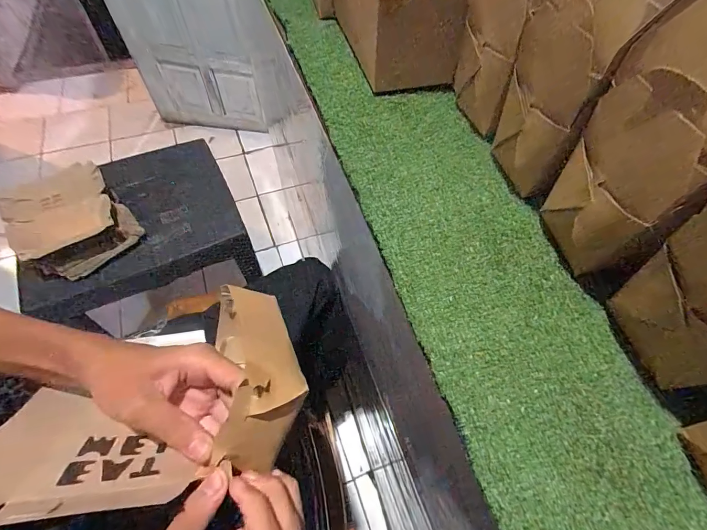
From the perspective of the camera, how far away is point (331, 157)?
5.363 ft

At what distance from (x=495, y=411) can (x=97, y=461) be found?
10.31 inches

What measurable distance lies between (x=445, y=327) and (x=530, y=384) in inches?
2.65

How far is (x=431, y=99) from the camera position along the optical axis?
395mm

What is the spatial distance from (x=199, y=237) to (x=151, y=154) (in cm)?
37.4

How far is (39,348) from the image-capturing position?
0.267 metres

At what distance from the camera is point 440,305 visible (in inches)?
10.42

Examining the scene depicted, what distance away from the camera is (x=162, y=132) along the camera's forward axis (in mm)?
2003

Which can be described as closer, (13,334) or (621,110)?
(621,110)

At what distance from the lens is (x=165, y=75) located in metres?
1.777

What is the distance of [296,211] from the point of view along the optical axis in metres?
1.648

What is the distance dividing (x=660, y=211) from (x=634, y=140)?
0.044 m

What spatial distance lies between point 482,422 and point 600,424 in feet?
0.260

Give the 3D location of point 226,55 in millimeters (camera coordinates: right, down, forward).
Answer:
(-565, -941, 1619)

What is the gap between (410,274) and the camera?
0.911 feet

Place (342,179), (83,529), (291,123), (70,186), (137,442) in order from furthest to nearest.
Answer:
(291,123), (342,179), (70,186), (83,529), (137,442)

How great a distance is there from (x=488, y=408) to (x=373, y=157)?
24.0cm

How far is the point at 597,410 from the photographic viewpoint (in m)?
0.232

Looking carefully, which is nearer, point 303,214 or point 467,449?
point 467,449

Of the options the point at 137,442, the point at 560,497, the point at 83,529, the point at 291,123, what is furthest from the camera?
the point at 291,123

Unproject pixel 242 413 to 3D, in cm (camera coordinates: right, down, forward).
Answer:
(-6.3, 8.5, 20.3)

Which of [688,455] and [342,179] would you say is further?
[342,179]

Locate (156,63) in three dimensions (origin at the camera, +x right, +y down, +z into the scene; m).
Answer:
(-0.937, -0.963, 1.731)
